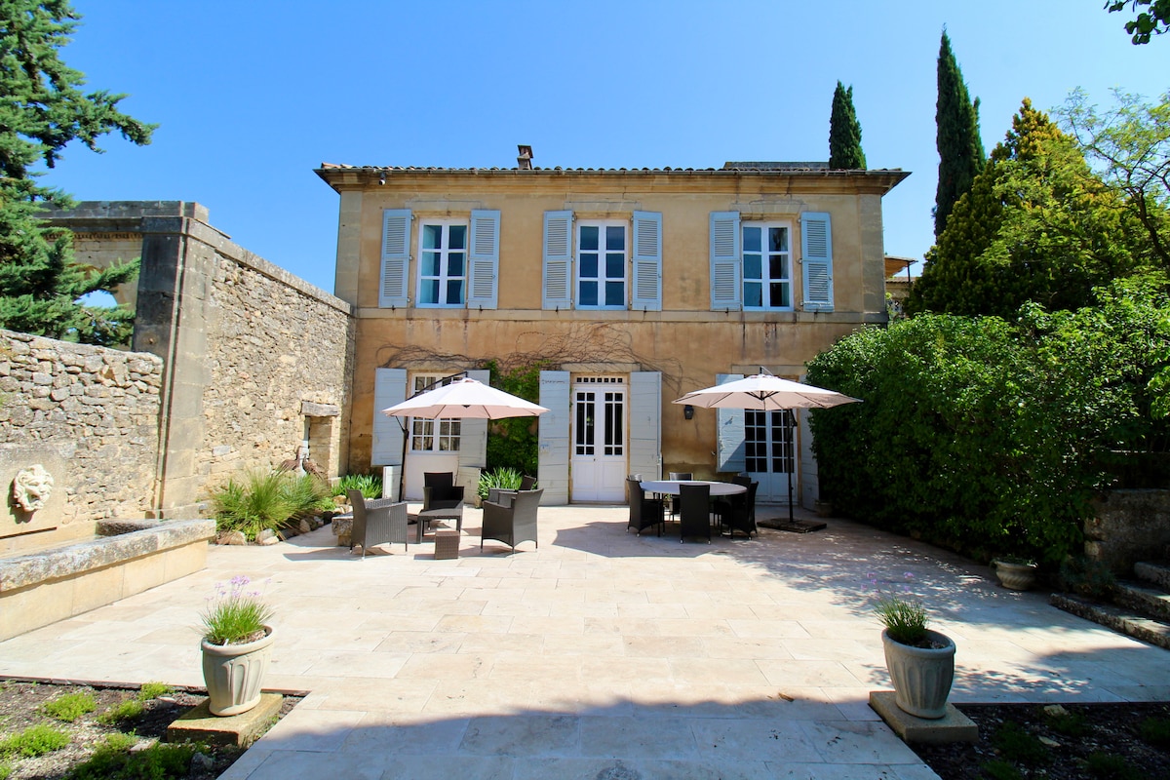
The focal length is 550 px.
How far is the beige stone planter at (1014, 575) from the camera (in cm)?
478.1
